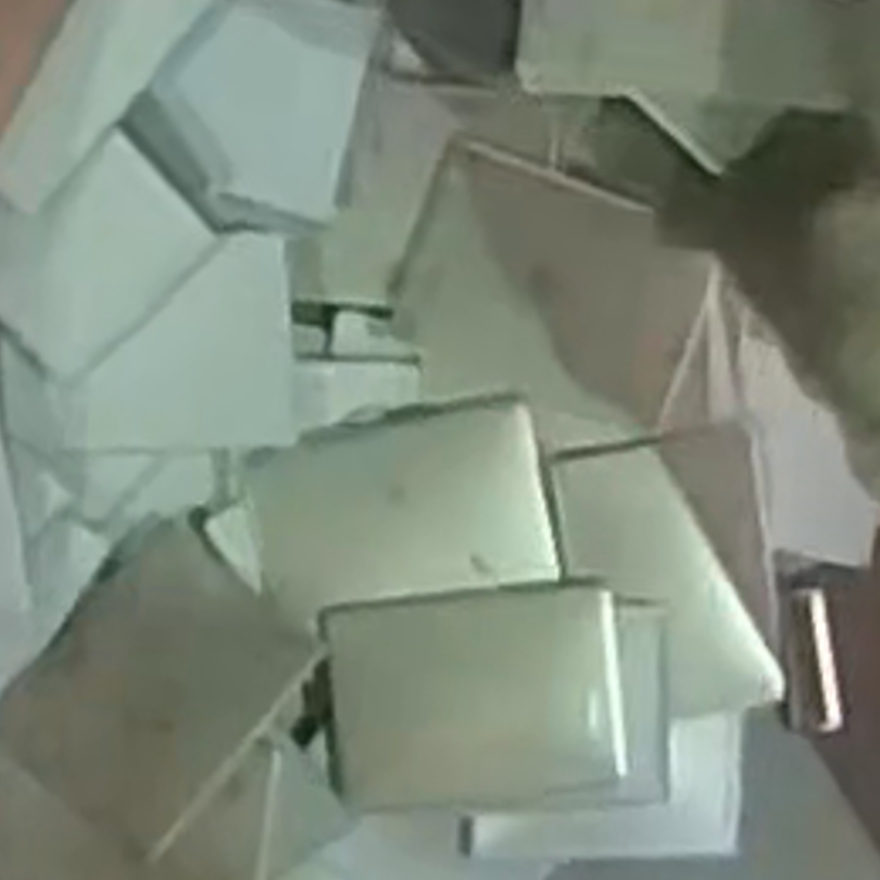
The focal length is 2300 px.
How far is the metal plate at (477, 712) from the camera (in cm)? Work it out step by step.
Endpoints: (328, 697), (624, 697)
True size: about 5.0 cm
Size in the image = 624 - 328 = 296 px
Distance from the camera = focal length * true size / size in the image = 2300 * 5.0 / 296 = 38.9 cm
